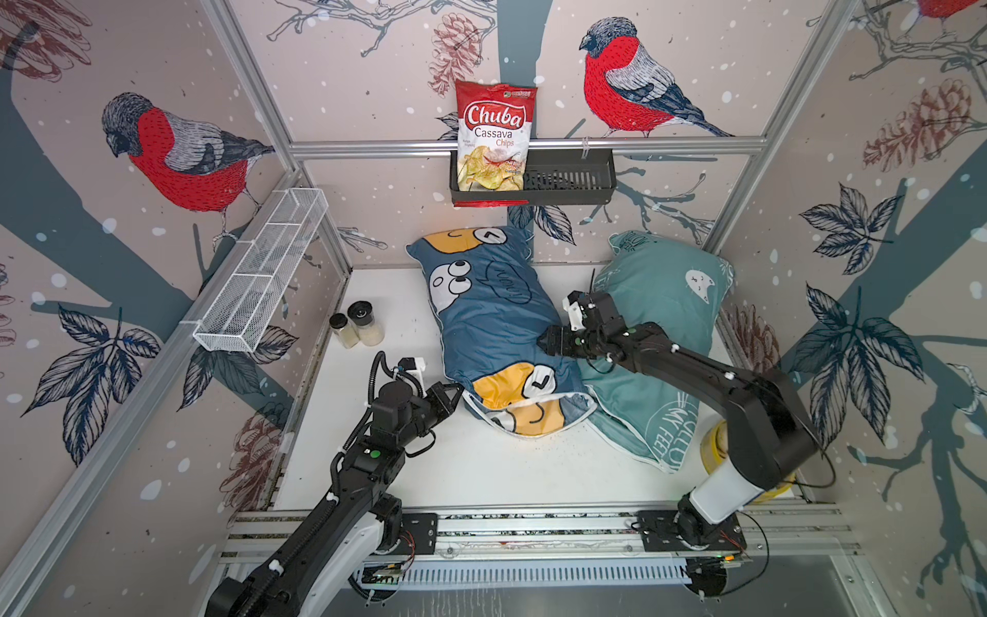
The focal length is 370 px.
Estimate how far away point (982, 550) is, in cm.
54.0
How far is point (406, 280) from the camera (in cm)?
123.6
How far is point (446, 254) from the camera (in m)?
1.060
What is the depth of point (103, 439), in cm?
50.9
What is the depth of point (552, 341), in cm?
80.7
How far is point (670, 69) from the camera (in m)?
0.843
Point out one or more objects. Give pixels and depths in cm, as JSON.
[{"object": "large black-lid spice jar", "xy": [360, 312], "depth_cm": 97.1}, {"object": "black wire shelf basket", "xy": [536, 177], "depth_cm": 107.8}, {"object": "white wire mesh basket", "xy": [261, 265], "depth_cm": 80.6}, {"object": "aluminium frame crossbar", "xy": [733, 147], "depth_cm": 95.3}, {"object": "red Chuba chips bag", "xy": [496, 122], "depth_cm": 84.2}, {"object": "small black-lid spice jar", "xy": [338, 322], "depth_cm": 97.5}]
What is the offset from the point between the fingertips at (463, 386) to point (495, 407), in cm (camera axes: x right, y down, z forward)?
6.9, 5.2, 1.7
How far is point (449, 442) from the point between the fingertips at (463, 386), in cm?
16.4
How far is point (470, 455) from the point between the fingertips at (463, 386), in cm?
17.3
